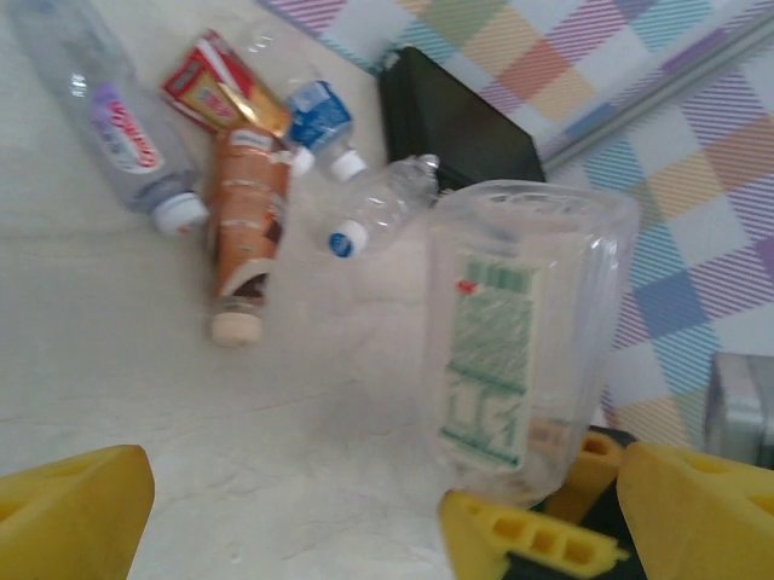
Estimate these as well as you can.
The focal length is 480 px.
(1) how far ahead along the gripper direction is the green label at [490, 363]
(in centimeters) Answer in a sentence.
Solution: The gripper's remaining advance to be level with the green label at [490, 363] is 5.4 centimeters.
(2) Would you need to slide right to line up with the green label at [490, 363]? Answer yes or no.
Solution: Yes
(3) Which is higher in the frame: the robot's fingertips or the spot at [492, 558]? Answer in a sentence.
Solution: In the frame, the robot's fingertips appear higher than the spot at [492, 558].
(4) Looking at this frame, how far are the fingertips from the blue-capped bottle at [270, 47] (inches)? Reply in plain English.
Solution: Straight-line range from the fingertips to the blue-capped bottle at [270, 47]: 17.0 inches.
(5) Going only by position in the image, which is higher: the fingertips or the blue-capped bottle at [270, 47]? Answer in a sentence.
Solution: The blue-capped bottle at [270, 47] is higher in the image.
